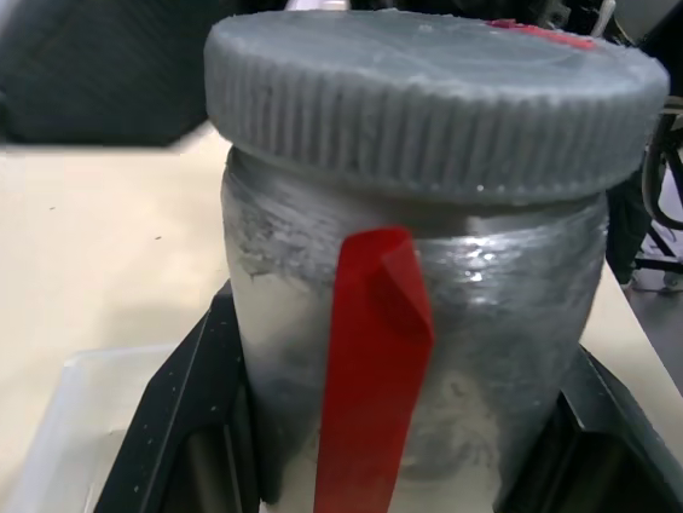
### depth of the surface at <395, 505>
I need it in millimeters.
62

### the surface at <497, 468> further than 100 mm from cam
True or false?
False.

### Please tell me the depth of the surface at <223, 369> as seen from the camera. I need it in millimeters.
63

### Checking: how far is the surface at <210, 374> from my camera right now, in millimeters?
63

